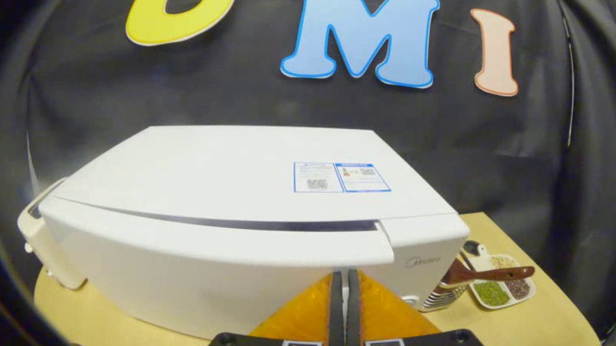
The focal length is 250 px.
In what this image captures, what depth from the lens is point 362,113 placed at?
1.748ft

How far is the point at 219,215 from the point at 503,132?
2.393ft

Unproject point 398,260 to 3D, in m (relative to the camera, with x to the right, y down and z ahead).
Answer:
(0.064, 0.074, 0.159)

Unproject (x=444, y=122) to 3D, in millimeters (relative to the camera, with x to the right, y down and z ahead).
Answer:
(344, -146, 533)

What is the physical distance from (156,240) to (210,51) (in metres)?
0.467

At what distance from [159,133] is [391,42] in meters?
0.525

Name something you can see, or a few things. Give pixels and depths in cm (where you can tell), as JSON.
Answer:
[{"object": "microwave oven", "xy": [253, 190], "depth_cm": 20.4}, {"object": "bench", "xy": [541, 342]}, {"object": "microwave door", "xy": [215, 259], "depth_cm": 13.8}]

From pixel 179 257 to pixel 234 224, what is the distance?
4.9 centimetres

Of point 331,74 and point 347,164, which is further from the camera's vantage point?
point 331,74

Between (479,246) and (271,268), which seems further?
(479,246)

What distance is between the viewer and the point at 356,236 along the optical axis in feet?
0.517

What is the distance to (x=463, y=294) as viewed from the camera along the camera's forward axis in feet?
1.157

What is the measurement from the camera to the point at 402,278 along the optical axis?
0.172 metres

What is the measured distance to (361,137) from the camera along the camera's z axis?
0.365 m

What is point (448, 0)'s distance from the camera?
0.390 m

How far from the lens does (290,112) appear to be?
525mm

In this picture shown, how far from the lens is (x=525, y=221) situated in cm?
57.2

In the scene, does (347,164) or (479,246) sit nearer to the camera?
(347,164)
